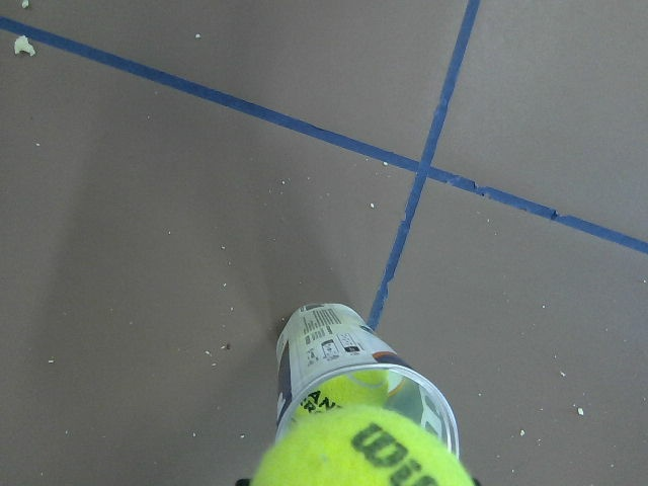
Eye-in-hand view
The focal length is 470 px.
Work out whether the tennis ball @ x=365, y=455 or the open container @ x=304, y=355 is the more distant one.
the open container

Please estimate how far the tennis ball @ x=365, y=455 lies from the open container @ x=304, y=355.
about 0.122 m

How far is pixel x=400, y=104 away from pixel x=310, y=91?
about 0.078 m

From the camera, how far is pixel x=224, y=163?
about 0.390 m

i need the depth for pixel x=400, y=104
about 0.402 m

